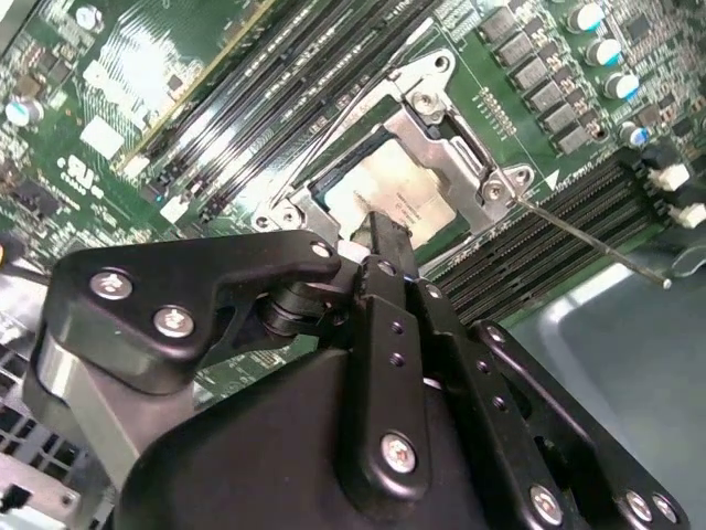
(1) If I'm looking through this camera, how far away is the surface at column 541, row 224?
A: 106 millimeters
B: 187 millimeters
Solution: B
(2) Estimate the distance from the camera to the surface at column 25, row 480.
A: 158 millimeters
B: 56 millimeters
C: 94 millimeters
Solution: A
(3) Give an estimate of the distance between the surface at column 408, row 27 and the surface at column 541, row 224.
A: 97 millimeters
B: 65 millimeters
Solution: A
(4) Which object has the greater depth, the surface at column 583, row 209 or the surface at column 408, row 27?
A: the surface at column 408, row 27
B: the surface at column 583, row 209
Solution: B
